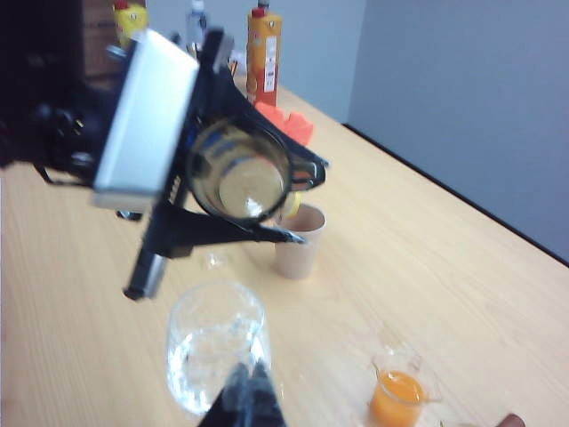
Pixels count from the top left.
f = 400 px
Q: Camera-wise, the point at (x=290, y=46) or the point at (x=428, y=302), which is closer?
A: The point at (x=428, y=302).
Q: I need the actual distance from the point at (x=471, y=250) to the point at (x=428, y=302), not the on-screen one. A rough figure will do.
A: Around 16 cm.
Q: I'm trying to figure out if the point at (x=368, y=75) or the point at (x=355, y=157) is closer to the camera. Which?
A: The point at (x=355, y=157).
Q: Depth reading at the point at (x=281, y=326)? A rough figure will do.
A: Around 52 cm.
